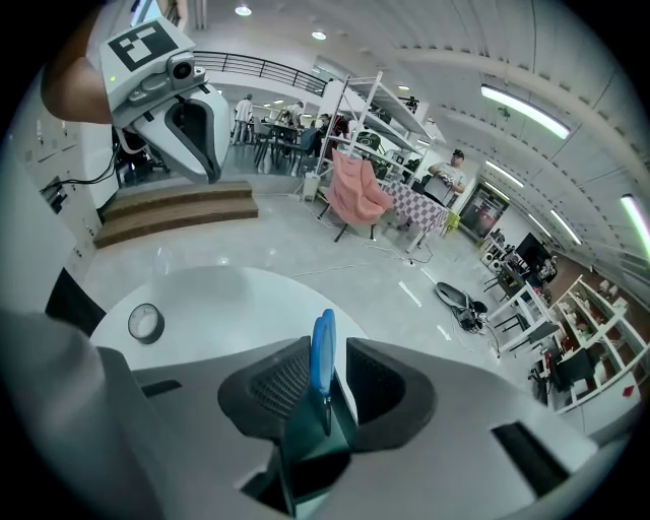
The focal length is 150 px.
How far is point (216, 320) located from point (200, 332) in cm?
5.0

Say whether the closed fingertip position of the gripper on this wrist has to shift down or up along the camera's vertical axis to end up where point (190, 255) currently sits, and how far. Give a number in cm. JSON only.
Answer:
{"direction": "up", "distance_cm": 15.9}

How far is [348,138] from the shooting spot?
2.990m

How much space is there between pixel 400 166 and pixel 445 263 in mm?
3167

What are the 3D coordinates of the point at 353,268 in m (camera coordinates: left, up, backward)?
(-0.431, -0.086, -2.458)

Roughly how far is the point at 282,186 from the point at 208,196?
1775mm

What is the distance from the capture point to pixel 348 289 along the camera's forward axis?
6.917ft

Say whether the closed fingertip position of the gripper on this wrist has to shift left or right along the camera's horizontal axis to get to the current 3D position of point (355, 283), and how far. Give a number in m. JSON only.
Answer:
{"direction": "right", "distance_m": 0.431}

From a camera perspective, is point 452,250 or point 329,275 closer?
point 329,275

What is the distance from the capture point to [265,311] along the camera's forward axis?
39.5 cm

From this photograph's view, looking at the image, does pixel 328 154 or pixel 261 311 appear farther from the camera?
pixel 328 154

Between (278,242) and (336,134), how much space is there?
3.237m

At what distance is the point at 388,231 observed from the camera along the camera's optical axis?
4005mm

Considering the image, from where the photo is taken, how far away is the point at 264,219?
2674mm

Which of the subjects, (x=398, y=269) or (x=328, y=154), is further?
(x=328, y=154)

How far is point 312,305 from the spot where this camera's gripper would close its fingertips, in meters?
0.364

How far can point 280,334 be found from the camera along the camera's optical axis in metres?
0.365

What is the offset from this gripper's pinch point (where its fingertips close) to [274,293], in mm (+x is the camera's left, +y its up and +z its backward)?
(151, -36, -338)

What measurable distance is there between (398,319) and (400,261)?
148.7 centimetres

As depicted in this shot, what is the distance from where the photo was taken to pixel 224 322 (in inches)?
13.03

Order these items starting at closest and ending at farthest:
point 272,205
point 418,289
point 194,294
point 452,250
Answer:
point 194,294
point 418,289
point 272,205
point 452,250

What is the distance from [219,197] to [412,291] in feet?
12.846

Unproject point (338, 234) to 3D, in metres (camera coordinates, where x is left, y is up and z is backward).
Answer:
(-0.233, 0.593, -3.076)

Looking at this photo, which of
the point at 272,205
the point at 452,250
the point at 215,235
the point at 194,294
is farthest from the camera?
the point at 452,250

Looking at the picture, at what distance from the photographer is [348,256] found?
2.648 meters

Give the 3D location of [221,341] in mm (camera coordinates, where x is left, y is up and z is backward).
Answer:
(247, -184, -297)

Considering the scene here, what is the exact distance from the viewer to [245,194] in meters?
2.683
